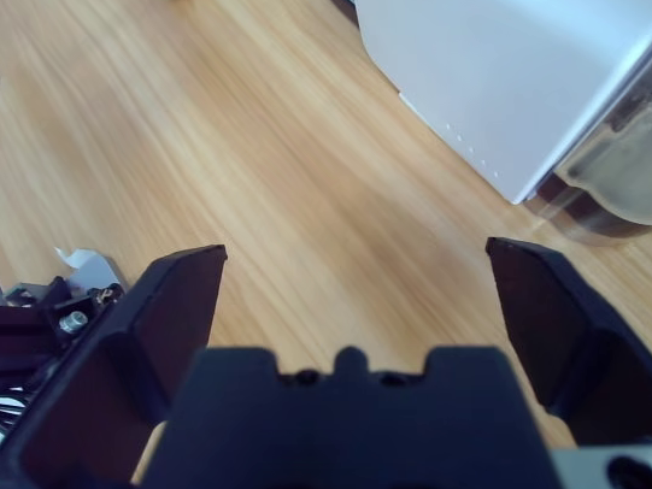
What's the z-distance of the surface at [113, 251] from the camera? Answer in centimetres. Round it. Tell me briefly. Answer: The depth of the surface at [113, 251] is 32 centimetres.
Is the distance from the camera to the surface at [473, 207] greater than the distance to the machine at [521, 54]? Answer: yes
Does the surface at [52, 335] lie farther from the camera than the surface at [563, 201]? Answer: yes
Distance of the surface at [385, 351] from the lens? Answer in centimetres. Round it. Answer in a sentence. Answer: Relative to the camera, the surface at [385, 351] sits at a depth of 25 centimetres.
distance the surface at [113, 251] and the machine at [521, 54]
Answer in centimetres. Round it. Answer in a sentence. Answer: The segment joining the surface at [113, 251] and the machine at [521, 54] has a length of 32 centimetres.
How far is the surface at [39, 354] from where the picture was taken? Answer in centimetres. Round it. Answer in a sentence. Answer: The camera is separated from the surface at [39, 354] by 24 centimetres.
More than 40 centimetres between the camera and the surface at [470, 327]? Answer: no
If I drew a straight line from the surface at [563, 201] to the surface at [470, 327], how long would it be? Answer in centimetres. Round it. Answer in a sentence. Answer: A string stretched from the surface at [563, 201] to the surface at [470, 327] would measure 10 centimetres.
